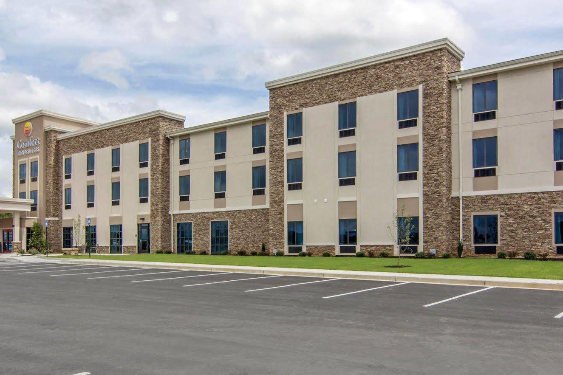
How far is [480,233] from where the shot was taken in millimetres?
29557

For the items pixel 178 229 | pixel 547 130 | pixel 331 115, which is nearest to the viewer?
pixel 547 130

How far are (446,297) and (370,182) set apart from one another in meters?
18.0

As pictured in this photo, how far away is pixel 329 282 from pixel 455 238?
13.7m

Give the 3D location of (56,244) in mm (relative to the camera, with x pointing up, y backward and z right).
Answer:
(-5777, -52103, -22785)

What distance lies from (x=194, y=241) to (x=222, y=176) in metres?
5.89

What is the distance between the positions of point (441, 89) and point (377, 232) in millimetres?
8951

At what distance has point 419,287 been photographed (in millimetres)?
17505

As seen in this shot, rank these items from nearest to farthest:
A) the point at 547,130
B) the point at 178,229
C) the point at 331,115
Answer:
the point at 547,130 → the point at 331,115 → the point at 178,229

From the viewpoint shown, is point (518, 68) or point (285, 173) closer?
point (518, 68)

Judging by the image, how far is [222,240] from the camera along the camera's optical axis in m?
40.2

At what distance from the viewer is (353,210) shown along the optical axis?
33.1 metres

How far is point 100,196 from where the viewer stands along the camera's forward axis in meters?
48.4

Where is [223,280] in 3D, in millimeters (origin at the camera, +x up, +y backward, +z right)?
(-3526, -19845, -2208)

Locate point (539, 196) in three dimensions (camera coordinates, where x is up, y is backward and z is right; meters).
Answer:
(-0.48, -27.96, 13.06)

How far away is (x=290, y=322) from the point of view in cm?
1069

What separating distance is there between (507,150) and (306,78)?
1304cm

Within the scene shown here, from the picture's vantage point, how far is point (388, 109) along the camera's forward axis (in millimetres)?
31885

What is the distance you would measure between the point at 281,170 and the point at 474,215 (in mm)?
12762

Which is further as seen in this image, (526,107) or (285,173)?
(285,173)

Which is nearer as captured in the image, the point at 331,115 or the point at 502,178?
the point at 502,178

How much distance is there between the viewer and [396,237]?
31.0 m

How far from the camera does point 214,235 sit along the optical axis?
40.7 metres
